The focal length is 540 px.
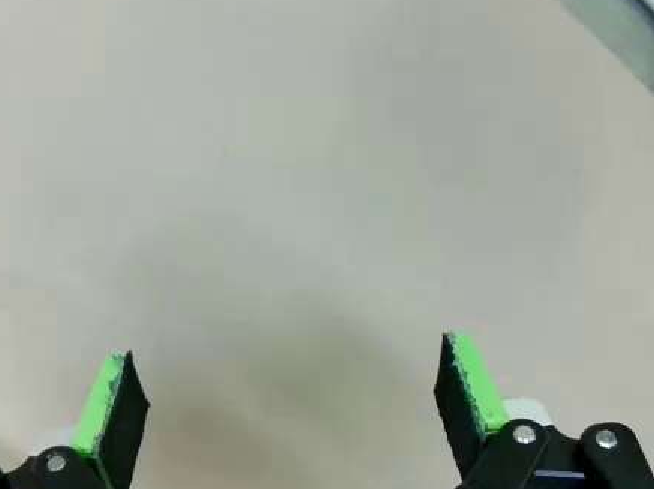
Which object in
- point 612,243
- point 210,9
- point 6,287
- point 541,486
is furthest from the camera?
point 612,243

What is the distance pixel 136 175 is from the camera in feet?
0.776

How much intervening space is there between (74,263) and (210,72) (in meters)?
0.111

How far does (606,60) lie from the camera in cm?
30.7

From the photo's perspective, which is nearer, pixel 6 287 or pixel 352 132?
pixel 6 287

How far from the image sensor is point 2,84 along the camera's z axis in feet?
0.733

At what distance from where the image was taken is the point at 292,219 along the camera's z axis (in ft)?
0.826

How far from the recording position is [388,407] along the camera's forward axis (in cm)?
25.6

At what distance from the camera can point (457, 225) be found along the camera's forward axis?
0.271 metres

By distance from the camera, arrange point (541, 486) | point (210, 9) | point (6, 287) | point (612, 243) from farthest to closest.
1. point (612, 243)
2. point (210, 9)
3. point (6, 287)
4. point (541, 486)

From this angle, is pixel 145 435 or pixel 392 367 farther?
pixel 392 367

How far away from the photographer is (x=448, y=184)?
0.272 meters

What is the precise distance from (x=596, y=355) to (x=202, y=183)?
238 millimetres

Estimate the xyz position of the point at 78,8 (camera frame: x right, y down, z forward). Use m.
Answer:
(-0.122, -0.119, 0.235)

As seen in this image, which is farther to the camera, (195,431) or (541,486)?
(195,431)

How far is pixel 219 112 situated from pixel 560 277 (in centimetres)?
20.1

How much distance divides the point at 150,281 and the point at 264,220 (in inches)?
2.32

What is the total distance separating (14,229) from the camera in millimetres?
221

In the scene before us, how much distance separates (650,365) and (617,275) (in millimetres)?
66

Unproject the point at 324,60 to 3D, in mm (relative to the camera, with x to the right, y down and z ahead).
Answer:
(0, -92, 261)

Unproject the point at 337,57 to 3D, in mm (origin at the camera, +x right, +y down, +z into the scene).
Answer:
(6, -94, 263)

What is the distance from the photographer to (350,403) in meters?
0.252

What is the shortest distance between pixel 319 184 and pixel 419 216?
0.053m
